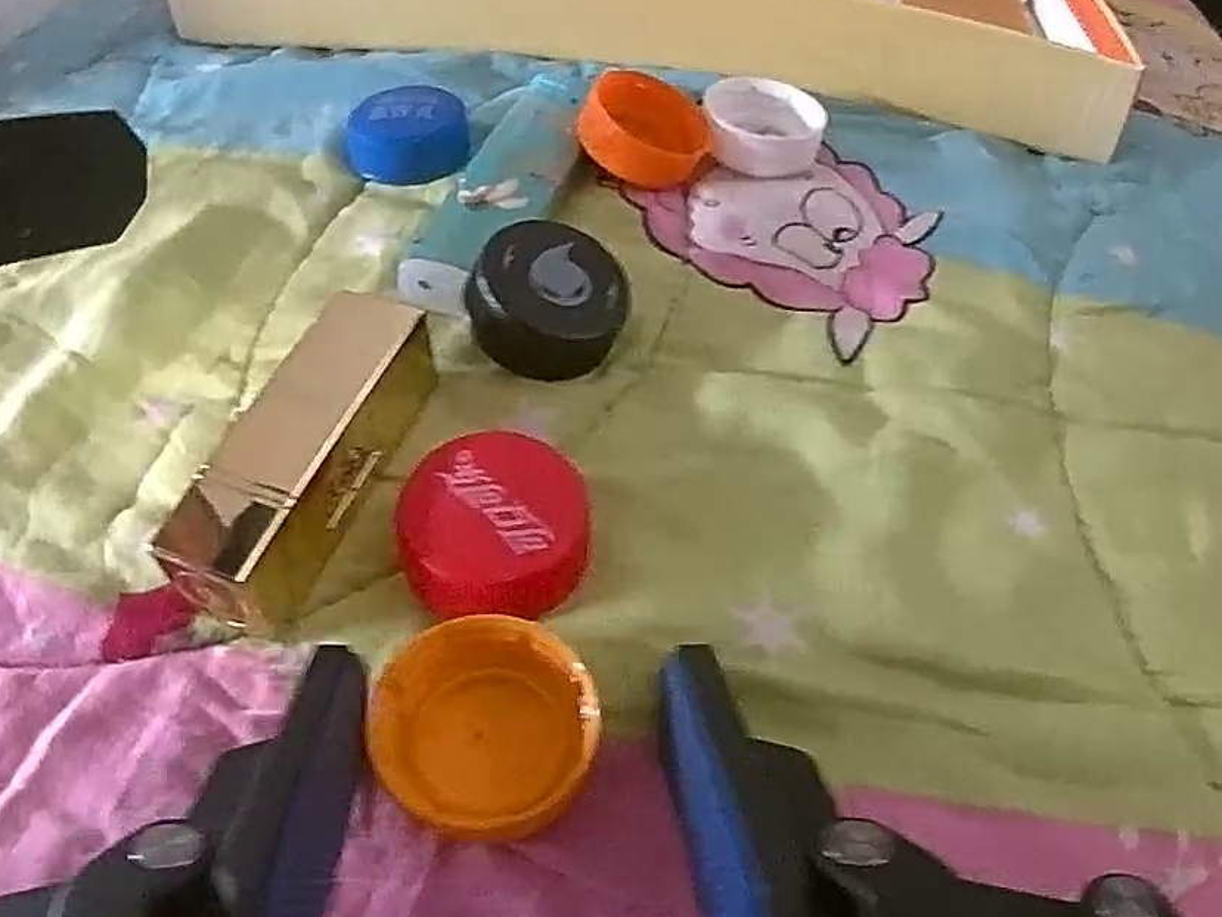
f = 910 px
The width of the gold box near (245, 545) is 23 millimeters.
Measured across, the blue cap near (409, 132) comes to 30 millimeters.
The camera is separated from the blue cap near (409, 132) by 204 millimeters.
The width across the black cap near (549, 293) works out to 28 millimeters.
